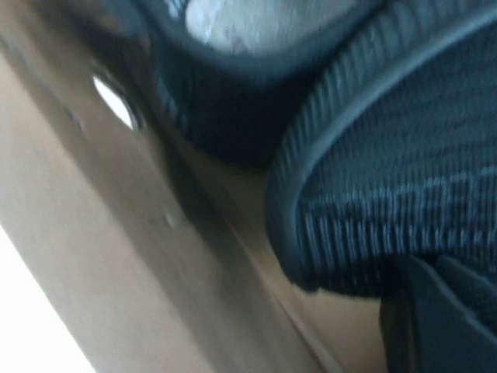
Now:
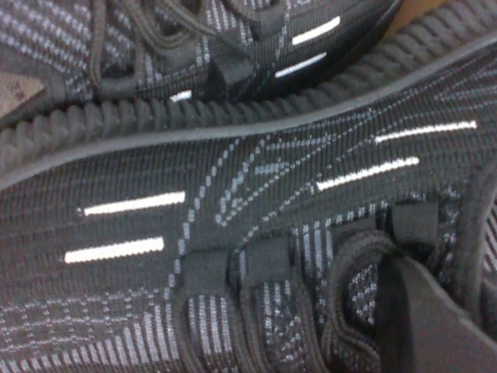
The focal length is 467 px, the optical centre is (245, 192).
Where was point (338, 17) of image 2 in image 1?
out of view
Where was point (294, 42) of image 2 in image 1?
out of view
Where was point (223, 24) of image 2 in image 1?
out of view
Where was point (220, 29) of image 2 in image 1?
out of view
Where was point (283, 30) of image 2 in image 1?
out of view
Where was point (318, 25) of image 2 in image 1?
out of view
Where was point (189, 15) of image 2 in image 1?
out of view
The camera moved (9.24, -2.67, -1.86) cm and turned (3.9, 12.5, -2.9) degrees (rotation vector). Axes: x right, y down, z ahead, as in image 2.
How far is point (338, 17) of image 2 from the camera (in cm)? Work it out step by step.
Same point in image 1: out of view, so can't triangulate
Estimated depth: about 17.3 cm
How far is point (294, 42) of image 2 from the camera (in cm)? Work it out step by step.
Same point in image 1: out of view, so can't triangulate
Estimated depth: about 16.7 cm
